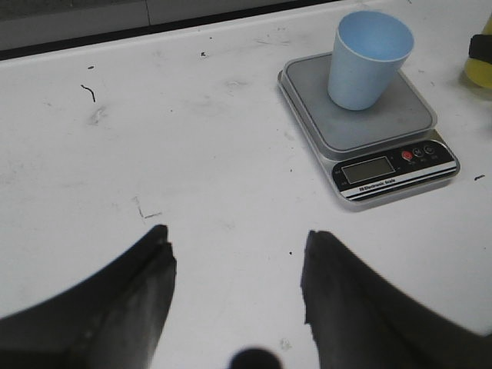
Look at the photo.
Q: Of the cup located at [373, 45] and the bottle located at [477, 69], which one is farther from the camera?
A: The bottle is the farther one.
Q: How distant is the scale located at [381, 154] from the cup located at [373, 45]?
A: I'd say 11.8 cm.
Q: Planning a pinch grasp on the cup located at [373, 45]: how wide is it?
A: Somewhere near 6.8 cm.
